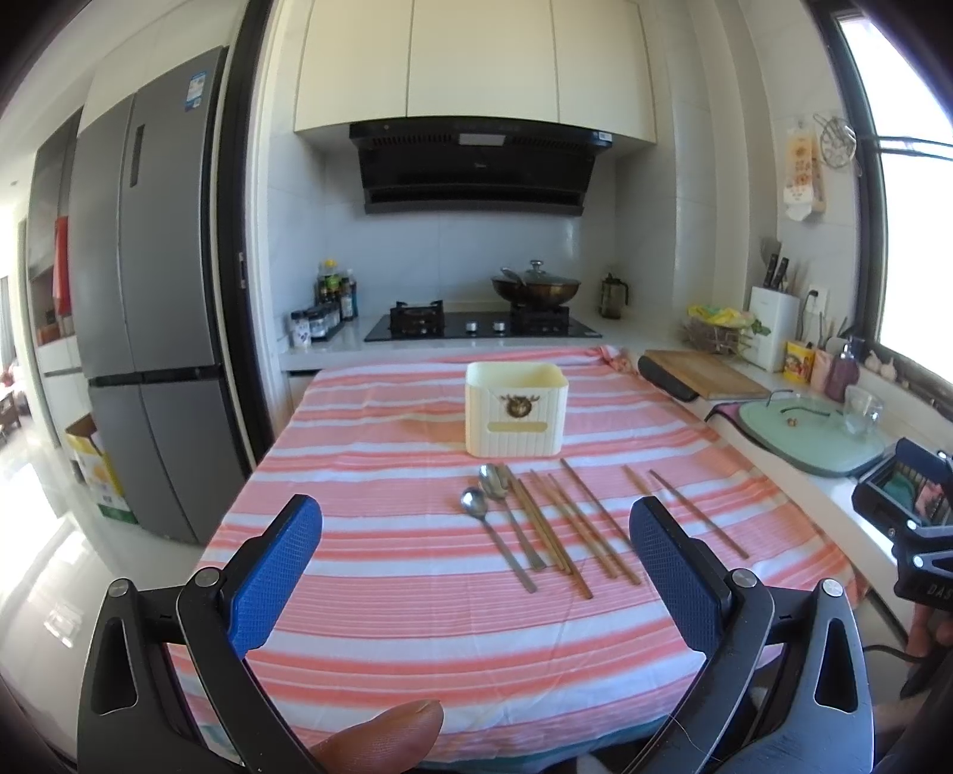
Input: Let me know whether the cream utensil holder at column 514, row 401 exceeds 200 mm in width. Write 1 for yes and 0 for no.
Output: 0
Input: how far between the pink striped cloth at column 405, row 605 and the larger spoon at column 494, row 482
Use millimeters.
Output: 229
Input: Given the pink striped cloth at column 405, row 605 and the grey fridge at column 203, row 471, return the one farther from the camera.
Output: grey fridge
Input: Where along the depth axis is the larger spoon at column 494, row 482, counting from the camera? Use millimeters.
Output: 512
